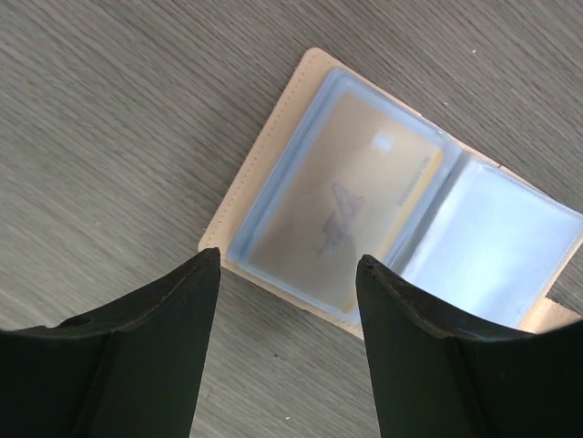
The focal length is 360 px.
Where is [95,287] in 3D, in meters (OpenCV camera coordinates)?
(-0.093, 0.032, 0.166)

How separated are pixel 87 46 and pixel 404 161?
14.5 cm

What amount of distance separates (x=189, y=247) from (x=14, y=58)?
10.8 centimetres

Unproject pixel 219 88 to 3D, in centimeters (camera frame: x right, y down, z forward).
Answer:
(-3.2, -5.7, 15.5)

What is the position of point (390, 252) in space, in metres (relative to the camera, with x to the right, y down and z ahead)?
(0.045, 0.015, 0.165)

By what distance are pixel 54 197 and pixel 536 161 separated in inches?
8.82

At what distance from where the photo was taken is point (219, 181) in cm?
16.1

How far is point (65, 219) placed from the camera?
0.160 metres

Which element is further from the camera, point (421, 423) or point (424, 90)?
point (424, 90)

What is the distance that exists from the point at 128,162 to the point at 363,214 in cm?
10.8

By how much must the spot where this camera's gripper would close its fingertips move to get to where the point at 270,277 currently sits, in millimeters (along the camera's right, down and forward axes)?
(-8, 10, 20)

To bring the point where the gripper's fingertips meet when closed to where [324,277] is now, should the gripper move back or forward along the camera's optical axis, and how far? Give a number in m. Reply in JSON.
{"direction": "forward", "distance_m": 0.021}

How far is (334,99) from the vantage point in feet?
0.510

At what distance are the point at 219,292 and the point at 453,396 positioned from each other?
0.124 metres

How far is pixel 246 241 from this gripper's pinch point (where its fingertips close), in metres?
0.026

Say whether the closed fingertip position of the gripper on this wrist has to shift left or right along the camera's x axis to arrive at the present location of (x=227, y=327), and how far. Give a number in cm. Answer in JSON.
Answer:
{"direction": "left", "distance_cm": 2.9}

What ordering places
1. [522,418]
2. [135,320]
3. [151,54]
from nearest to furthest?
[522,418] < [135,320] < [151,54]

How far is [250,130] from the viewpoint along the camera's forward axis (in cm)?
15.9

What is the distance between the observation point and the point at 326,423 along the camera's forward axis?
0.183 metres

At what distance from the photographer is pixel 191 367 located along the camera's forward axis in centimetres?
11.3

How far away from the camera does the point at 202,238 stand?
16.5 centimetres

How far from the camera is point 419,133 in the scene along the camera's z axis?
0.515ft

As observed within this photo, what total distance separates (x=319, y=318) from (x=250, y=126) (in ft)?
0.316

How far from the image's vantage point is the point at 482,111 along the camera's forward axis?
163mm

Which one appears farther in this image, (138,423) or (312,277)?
(312,277)

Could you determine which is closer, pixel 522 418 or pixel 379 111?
pixel 522 418

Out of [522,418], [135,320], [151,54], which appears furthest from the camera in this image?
[151,54]
